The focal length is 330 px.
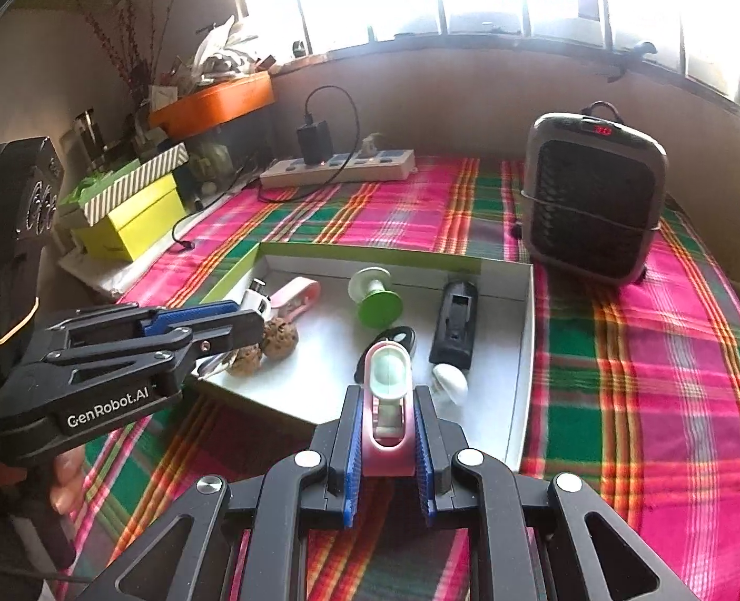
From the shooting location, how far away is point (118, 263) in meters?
0.453

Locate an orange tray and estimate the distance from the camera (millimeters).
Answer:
[211, 101], 447 millimeters

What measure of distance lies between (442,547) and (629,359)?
17.7 cm

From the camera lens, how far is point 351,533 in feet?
0.439

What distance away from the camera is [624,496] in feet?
0.361

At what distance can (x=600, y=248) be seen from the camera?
20.3 centimetres

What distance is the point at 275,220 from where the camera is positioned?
40.8 centimetres

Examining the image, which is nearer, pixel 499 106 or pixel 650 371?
pixel 650 371

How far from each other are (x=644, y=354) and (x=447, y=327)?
0.155 m

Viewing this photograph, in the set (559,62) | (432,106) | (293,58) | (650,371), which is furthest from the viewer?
(293,58)

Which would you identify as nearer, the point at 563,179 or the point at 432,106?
the point at 563,179

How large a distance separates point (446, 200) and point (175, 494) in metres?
0.397

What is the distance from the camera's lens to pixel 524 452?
149 millimetres

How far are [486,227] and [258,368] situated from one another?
0.252 metres

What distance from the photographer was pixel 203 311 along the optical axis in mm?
162

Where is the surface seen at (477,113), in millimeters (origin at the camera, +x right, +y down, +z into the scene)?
(176, -316, 457)

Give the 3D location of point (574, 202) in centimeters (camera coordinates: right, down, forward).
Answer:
(15.3, -7.6, 20.1)

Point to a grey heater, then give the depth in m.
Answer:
(594, 198), 0.187 m

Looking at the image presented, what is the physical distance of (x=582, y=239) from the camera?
8.29 inches
